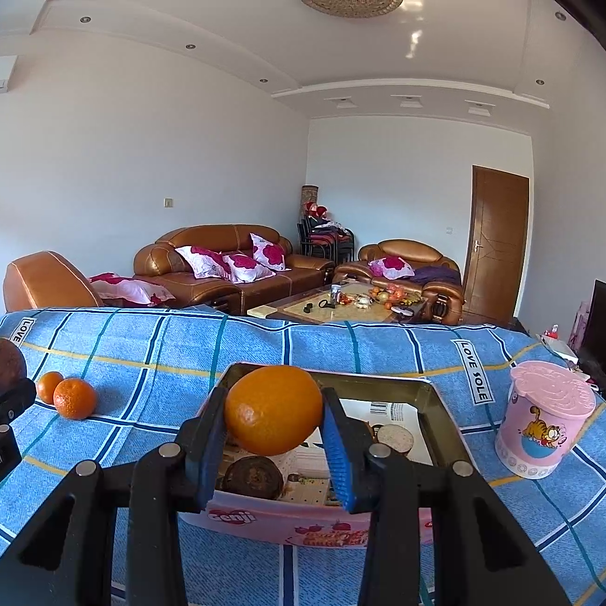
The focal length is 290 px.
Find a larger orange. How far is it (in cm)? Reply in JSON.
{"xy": [274, 407], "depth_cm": 9.8}
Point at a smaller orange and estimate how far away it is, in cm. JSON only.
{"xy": [75, 398], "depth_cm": 21.7}
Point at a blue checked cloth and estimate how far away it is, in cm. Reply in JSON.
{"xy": [152, 365], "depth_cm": 29.7}
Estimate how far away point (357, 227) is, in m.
3.91
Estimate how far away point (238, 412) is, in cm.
9.8
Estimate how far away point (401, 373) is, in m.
0.29
